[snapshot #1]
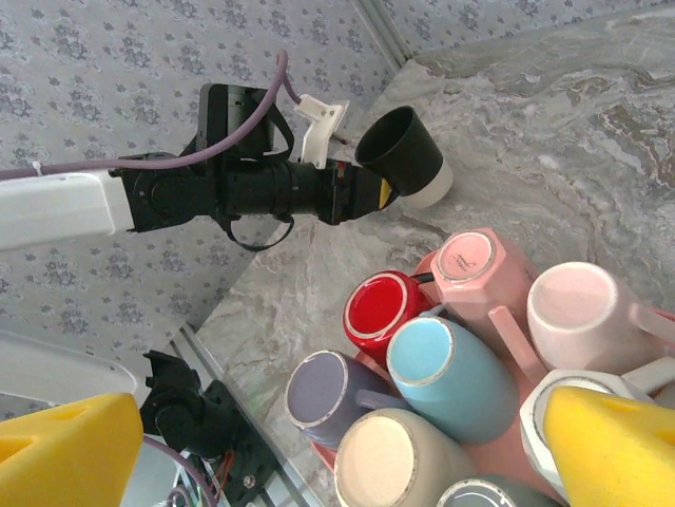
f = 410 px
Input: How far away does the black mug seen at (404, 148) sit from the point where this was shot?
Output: 46.0 cm
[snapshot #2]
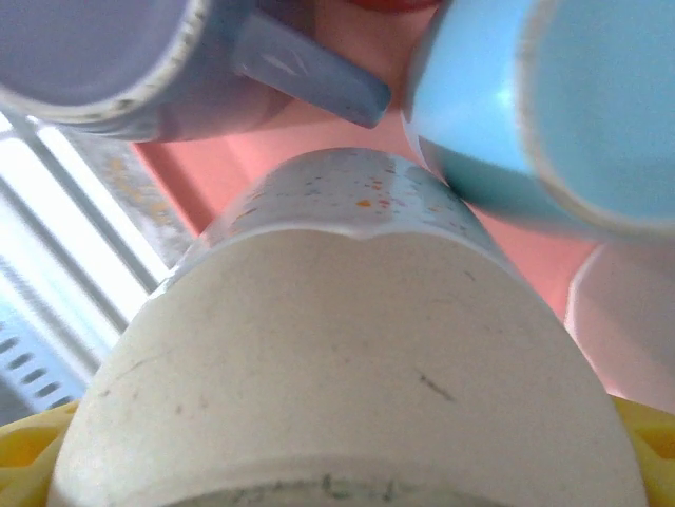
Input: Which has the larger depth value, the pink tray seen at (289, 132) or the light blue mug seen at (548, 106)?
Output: The pink tray
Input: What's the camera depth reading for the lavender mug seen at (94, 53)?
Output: 8.9 cm
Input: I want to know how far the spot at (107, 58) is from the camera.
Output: 8.9 cm
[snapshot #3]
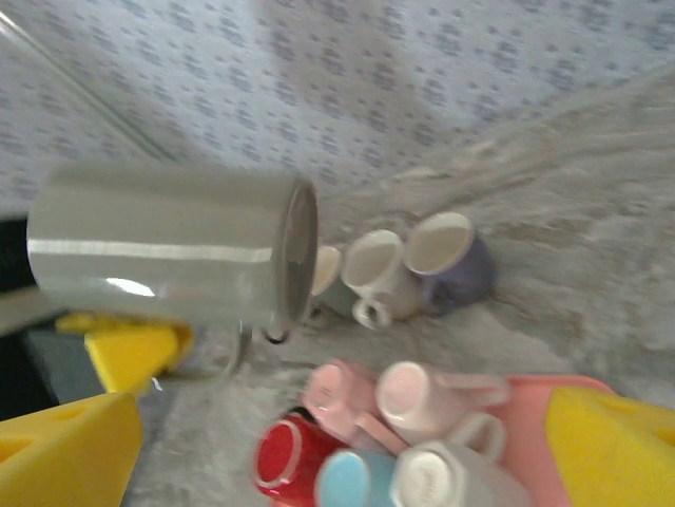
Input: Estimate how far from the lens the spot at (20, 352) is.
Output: 20.4 cm
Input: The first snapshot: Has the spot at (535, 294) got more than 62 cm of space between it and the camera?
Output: No
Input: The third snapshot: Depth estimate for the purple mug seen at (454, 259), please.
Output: 44.5 cm
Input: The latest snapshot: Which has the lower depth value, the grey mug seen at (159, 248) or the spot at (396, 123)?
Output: The grey mug seen at (159, 248)
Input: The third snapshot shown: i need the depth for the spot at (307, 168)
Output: 88.2 cm
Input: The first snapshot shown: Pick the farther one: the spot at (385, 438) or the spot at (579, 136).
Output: The spot at (579, 136)
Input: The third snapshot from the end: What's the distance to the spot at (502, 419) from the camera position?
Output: 32.8 cm
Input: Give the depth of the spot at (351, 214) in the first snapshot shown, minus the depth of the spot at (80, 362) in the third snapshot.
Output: 26.6 cm
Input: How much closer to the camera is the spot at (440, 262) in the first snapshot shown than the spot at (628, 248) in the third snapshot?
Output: 8.4 cm
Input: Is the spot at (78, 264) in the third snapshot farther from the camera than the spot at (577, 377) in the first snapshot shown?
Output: No
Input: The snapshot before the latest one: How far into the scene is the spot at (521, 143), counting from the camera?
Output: 7.1 cm
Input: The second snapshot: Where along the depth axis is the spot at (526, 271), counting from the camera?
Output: 18.2 cm
